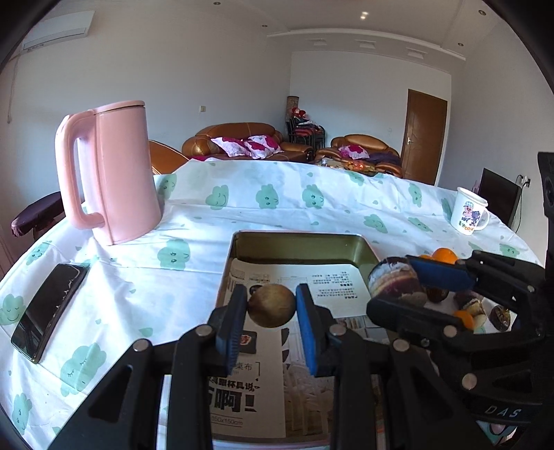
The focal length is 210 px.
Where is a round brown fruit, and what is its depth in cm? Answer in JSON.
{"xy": [271, 306], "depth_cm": 10.9}
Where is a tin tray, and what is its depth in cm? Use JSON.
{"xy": [364, 246], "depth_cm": 22.3}
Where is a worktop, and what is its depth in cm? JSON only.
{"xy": [284, 215], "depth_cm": 37.0}
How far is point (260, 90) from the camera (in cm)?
324.3
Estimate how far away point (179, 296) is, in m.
0.196
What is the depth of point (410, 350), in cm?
5.8
